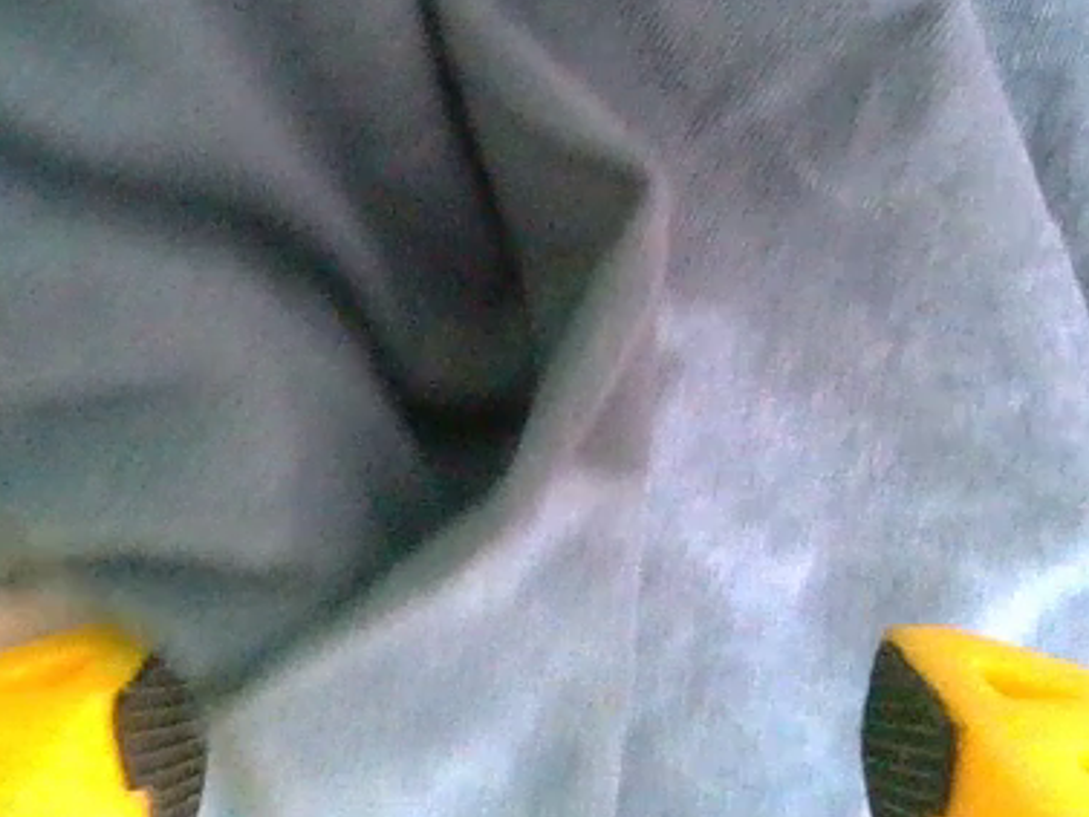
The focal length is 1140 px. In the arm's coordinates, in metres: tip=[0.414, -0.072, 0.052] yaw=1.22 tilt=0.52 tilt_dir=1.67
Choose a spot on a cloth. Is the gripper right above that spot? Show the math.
Cloth: at (460, 145)
Going straight down, the gripper lands at: (391, 514)
Gap right in the image ~ 0.006 m
Gap up in the image ~ 0.041 m
Image right, in the arm's axes = (cos(yaw), sin(yaw)) = (cos(1.22), sin(1.22)) = (0.344, 0.939)
Image up, in the arm's axes = (-sin(yaw), cos(yaw)) = (-0.939, 0.344)
Move = gap right * image right + gap up * image up = 0.006 * (0.344, 0.939) + 0.041 * (-0.939, 0.344) = (-0.036, 0.020) m
Target = tip + move = (0.414, -0.072) + (-0.036, 0.020) = (0.378, -0.052) m
Length of the move = sqrt((-0.036)**2 + 0.020**2) = 0.041 m
Lined up (within 0.02 m)? 0.041 >= 0.02, so no
